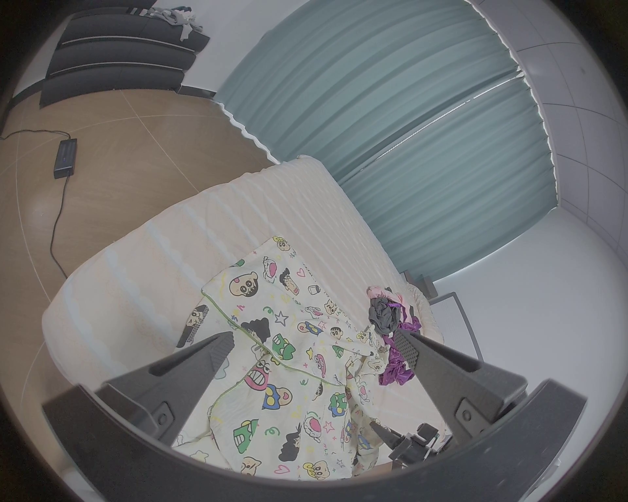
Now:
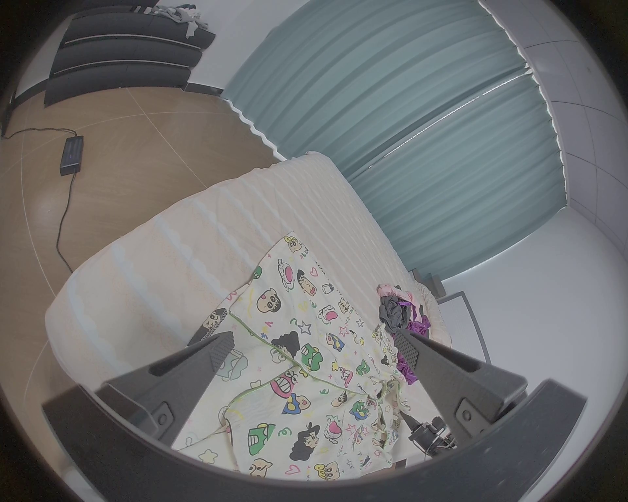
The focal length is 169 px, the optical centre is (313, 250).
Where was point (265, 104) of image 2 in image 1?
[258, 107]
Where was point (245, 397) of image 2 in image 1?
[233, 396]
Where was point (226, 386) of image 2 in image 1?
[214, 384]
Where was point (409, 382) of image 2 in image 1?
[400, 382]
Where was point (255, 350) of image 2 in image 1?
[240, 351]
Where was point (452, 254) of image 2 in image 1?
[443, 255]
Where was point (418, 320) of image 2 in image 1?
[408, 321]
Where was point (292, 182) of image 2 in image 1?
[282, 187]
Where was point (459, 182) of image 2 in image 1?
[449, 185]
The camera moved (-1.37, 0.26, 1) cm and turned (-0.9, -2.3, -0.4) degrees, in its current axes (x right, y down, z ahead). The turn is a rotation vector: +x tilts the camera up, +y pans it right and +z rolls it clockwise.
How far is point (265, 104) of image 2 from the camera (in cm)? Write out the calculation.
In image 1: (258, 107)
Lens distortion: too large to triangulate
Estimated depth ≈ 130.6 cm
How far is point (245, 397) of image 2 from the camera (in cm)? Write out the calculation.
In image 1: (233, 396)
Lens distortion: too large to triangulate
Estimated depth ≈ 15.4 cm
